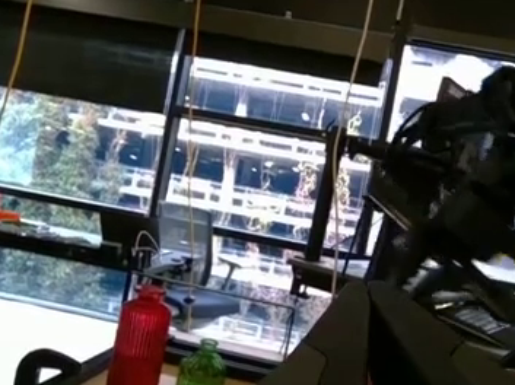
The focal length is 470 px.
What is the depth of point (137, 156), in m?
3.289
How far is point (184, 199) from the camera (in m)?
3.315
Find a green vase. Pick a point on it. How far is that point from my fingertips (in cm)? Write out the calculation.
Where the fingertips would meet: pixel (363, 300), depth ≈ 11.0 cm
Green vase: pixel (200, 381), depth ≈ 66.8 cm
Ahead = object depth - fingertip depth = 66.8 - 11.0 = 55.8 cm
Right of the fingertips ≈ -17.9 cm
Down from the fingertips ≈ 21.3 cm
Straight-line distance = √(ahead² + right² + down²) = √(55.8² + (-17.9)² + 21.3²) = 62.4 cm
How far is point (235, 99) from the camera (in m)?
3.270
